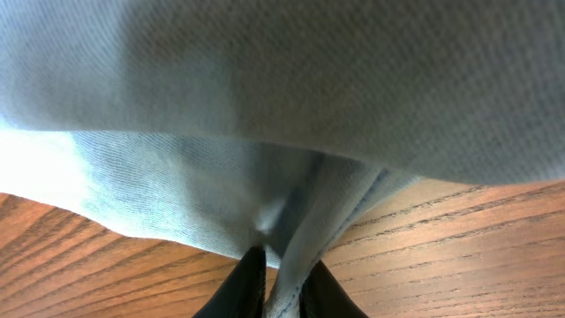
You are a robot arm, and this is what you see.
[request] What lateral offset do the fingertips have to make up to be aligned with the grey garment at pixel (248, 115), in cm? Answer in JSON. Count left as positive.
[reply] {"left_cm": 0.5}
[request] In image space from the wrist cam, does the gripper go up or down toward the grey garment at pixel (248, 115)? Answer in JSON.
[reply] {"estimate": "up"}
